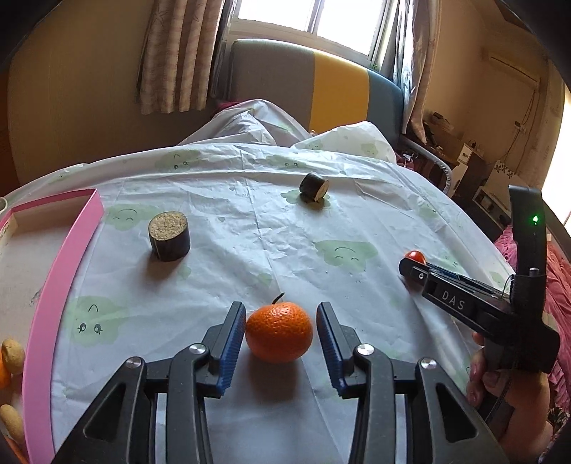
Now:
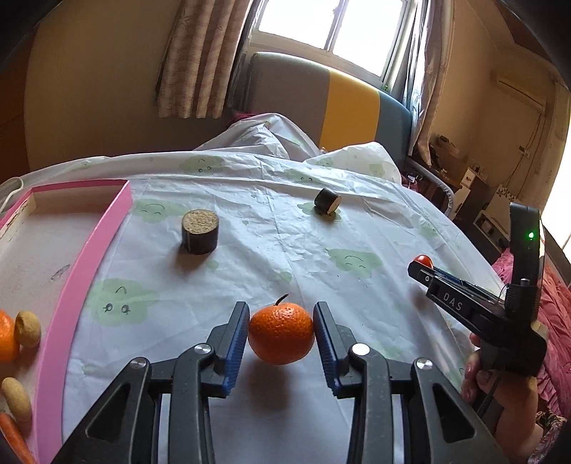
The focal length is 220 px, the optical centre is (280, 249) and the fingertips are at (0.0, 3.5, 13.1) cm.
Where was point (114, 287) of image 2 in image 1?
[87, 305]
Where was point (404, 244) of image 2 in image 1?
[402, 228]
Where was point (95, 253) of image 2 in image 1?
[66, 269]
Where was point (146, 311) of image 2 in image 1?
[117, 329]
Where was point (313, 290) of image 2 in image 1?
[296, 292]
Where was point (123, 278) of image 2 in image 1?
[95, 294]
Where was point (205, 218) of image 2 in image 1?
[172, 221]
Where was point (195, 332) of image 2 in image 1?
[168, 348]
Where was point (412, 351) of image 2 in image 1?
[411, 352]
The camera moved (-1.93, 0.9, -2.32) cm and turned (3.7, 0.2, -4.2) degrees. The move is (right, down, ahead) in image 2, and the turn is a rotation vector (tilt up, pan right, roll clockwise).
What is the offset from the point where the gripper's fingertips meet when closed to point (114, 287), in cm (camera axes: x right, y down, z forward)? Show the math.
Match in image 1: (87, 305)
Lens distortion: too large to triangulate
Depth by eye ≈ 13.5 cm
Right of the camera ≈ -13.1 cm
Down from the camera ≈ 3.0 cm
Offset = (right, down, depth) − fingertips = (-13.1, 3.0, 13.5) − (0.0, 3.5, 13.1) = (-13.1, -0.5, 0.4) cm
Is that point where the fingertips would close? no
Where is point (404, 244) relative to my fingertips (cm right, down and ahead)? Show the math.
Match in image 1: (402, 228)
Lens distortion: too large to triangulate
Depth by eye ≈ 30.1 cm
Right of the camera ≈ 19.2 cm
Down from the camera ≈ -0.8 cm
Offset = (right, down, depth) − fingertips = (19.2, -0.8, 30.1) − (0.0, 3.5, 13.1) = (19.2, -4.3, 17.0) cm
Is that point where the fingertips would close? no
